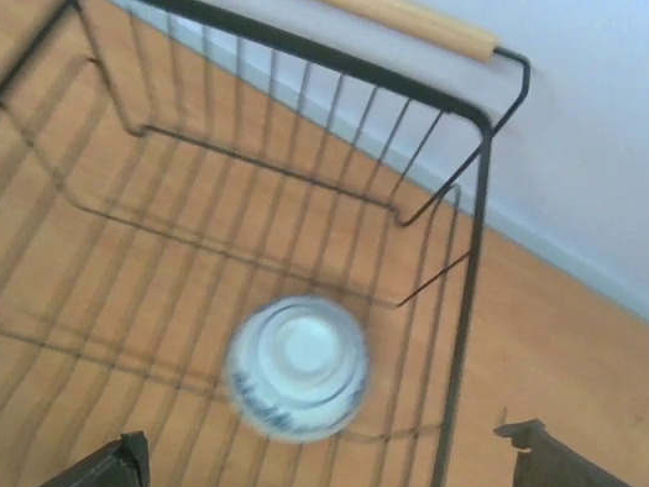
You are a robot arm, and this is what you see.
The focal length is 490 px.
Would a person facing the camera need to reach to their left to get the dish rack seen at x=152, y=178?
No.

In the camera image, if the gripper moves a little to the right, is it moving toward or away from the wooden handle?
Toward.

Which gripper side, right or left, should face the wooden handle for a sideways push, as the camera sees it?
Right.

